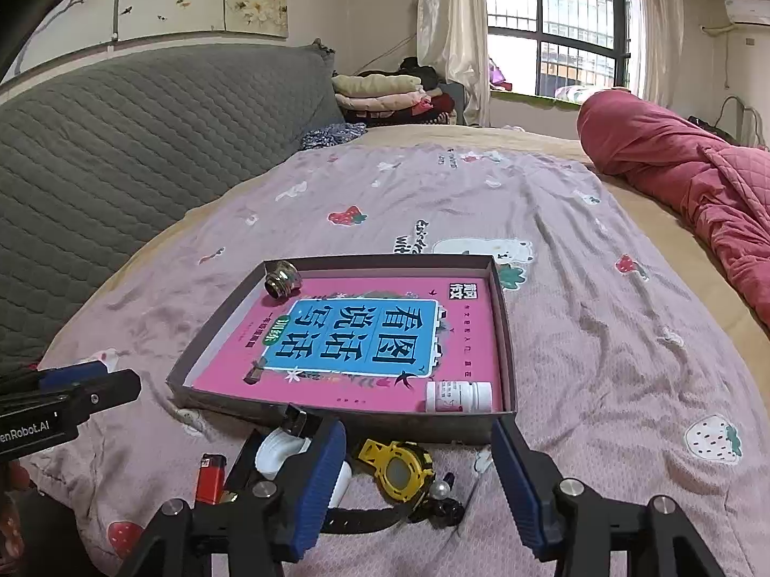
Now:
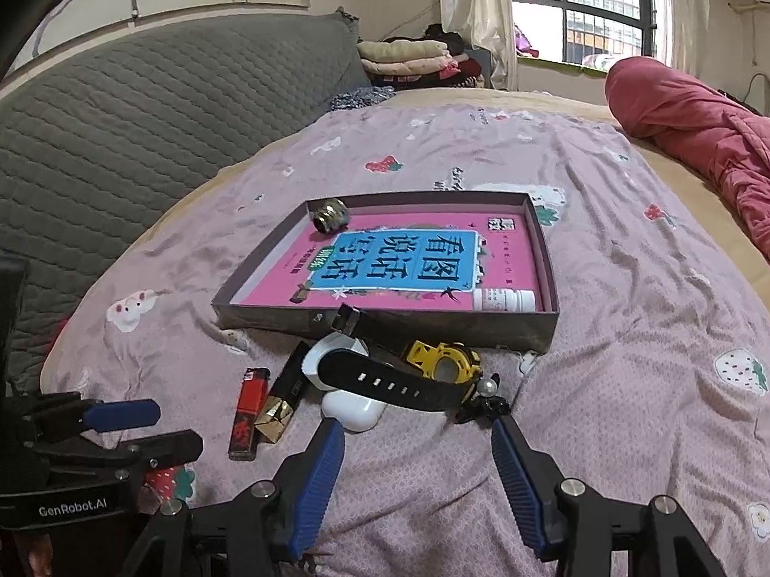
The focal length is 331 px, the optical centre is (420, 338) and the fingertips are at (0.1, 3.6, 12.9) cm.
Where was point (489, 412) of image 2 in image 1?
[442, 515]
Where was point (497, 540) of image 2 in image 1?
out of view
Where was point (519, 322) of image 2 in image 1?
[475, 419]
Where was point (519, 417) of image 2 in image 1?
[472, 520]
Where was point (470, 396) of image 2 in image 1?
[422, 502]
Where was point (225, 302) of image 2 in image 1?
[179, 382]
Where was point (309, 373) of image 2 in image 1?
[262, 471]
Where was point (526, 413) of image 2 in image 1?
[480, 514]
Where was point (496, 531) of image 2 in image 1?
out of view
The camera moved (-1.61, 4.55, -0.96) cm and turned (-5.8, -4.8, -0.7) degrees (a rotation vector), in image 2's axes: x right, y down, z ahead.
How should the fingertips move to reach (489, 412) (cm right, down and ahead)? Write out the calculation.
Same point in image 1: (442, 515)
Lens distortion: too large to triangulate
Estimated depth ≈ 20.9 cm
Right of the camera ≈ 4.5 cm
Down from the camera ≈ 4.8 cm
Offset = (right, down, depth) - fingertips = (4.5, 4.8, 20.9) - (0.1, 3.6, 12.9) = (4.4, 1.2, 8.0) cm
Would closing now pinch that exact spot? no
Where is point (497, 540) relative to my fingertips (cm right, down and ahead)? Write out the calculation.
Same point in image 1: out of view, so can't triangulate
Estimated depth ≈ 15.3 cm
Right of the camera ≈ 4.2 cm
Down from the camera ≈ 11.0 cm
Offset = (right, down, depth) - fingertips = (4.2, 11.0, 15.3) - (0.1, 3.6, 12.9) = (4.1, 7.4, 2.4) cm
Would closing now pinch that exact spot? no
